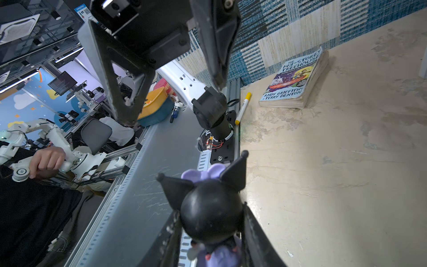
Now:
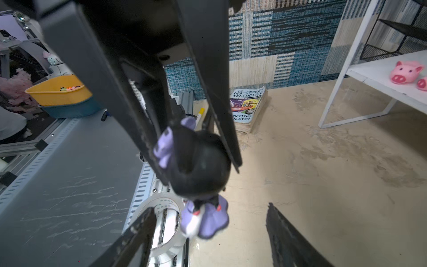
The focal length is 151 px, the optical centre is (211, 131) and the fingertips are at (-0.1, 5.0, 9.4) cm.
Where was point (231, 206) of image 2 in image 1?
[279, 189]
